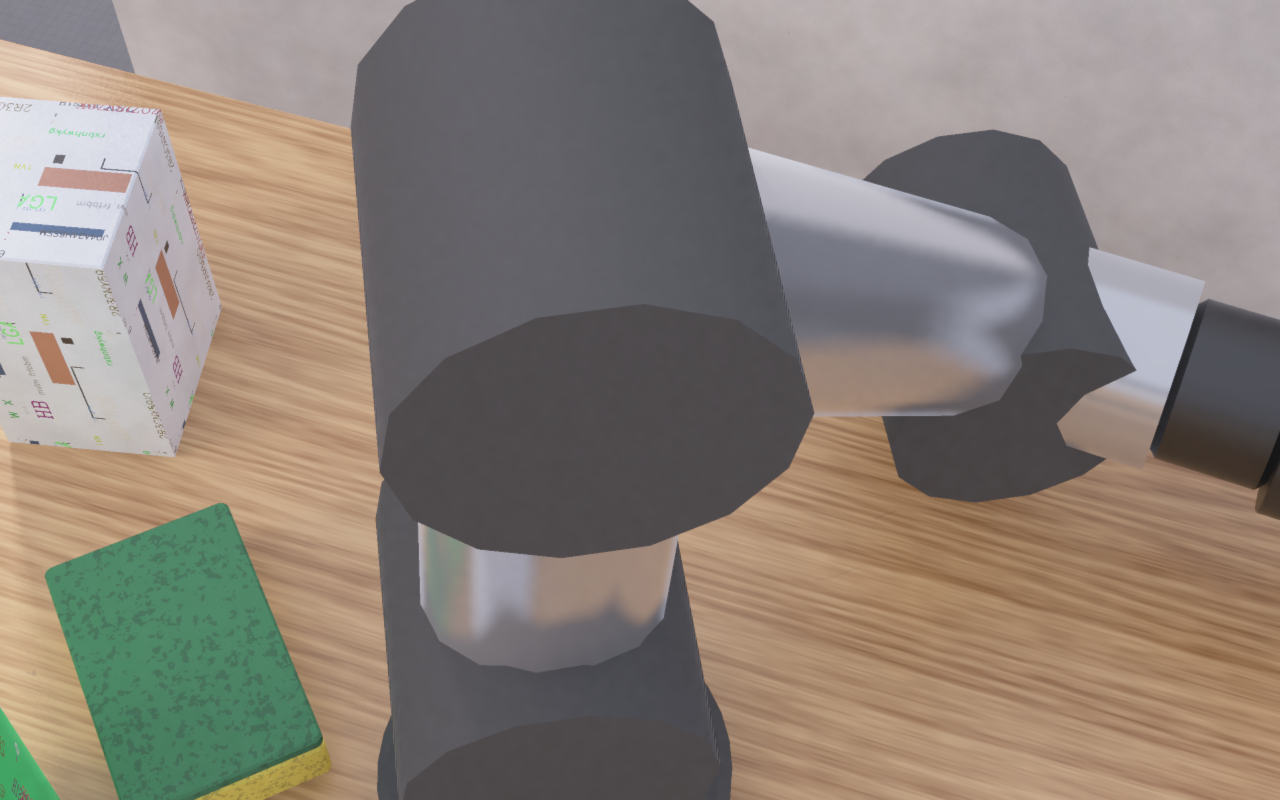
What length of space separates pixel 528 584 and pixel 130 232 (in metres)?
0.28

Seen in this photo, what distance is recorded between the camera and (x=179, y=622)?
682mm

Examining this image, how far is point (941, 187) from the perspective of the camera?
66.8cm

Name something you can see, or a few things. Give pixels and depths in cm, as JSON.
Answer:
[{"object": "box", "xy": [98, 280], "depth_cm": 66.4}]

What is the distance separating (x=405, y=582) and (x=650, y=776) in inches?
3.58

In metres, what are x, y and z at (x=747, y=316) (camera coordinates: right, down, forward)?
(0.022, -0.017, 0.376)

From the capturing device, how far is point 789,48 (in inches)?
41.40

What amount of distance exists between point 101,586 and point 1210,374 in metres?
0.40

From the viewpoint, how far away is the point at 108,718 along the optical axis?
66.0cm

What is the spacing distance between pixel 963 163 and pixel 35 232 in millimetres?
332

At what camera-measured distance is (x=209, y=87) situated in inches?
49.48

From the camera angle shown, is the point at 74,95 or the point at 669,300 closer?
the point at 669,300

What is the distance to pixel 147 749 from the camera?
2.142ft

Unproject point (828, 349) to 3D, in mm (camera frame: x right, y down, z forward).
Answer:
(48, -13, 482)

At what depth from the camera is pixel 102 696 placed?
66.5 cm

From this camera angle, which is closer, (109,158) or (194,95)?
(109,158)

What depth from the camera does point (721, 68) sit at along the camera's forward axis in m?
0.43

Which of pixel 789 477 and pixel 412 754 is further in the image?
pixel 789 477
